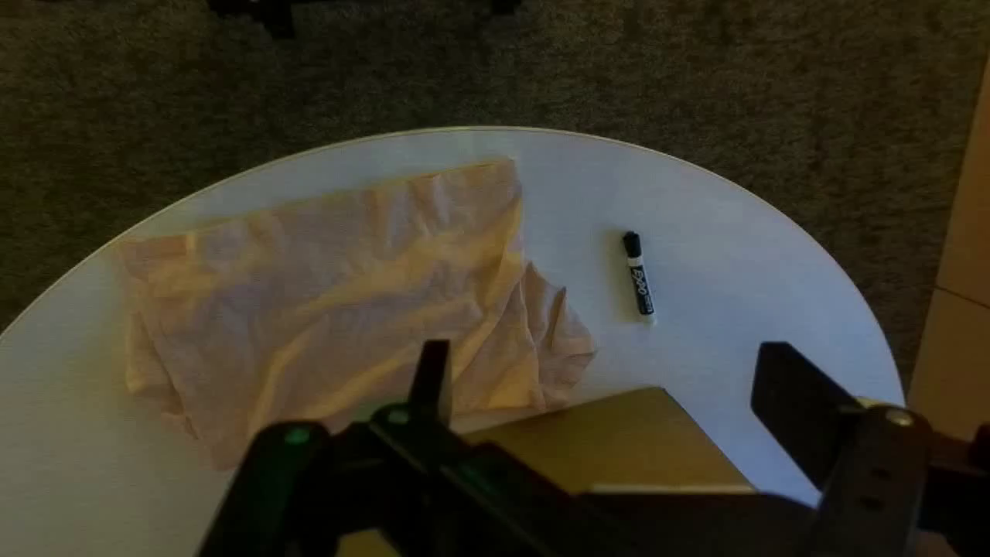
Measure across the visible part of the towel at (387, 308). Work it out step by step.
Actual size ≈ 44.2 cm
Edges: (128, 357), (544, 280)
Apparent size = √((544 − 128)² + (357 − 280)²) = 423 px
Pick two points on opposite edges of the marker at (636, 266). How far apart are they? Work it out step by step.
Actual size ≈ 10.6 cm
Edges: (629, 231), (646, 316)
Apparent size = √((646 − 629)² + (316 − 231)²) = 87 px
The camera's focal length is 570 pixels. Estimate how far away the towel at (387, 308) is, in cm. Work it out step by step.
Depth = focal length × actual size ÷ apparent size = 570 × 44.2 ÷ 423 = 59.6 cm
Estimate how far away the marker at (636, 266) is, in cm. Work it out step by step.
Depth = focal length × actual size ÷ apparent size = 570 × 10.6 ÷ 87 = 69.4 cm
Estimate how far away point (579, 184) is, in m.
0.607
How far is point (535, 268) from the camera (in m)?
0.631
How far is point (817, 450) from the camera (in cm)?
13.0
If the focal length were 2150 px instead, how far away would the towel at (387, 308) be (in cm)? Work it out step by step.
Depth = focal length × actual size ÷ apparent size = 2150 × 44.2 ÷ 423 = 224.7 cm
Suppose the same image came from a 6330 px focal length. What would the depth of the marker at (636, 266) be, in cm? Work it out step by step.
Depth = focal length × actual size ÷ apparent size = 6330 × 10.6 ÷ 87 = 771.2 cm
